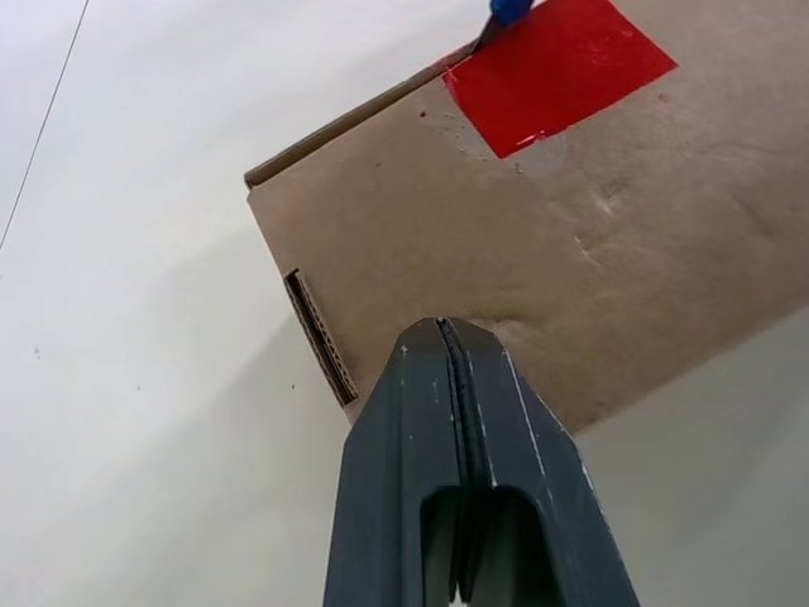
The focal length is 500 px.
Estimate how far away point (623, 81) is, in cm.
11.6
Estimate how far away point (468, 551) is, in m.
0.06
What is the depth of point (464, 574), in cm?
6.4
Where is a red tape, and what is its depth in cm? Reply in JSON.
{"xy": [558, 66], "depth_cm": 12.2}
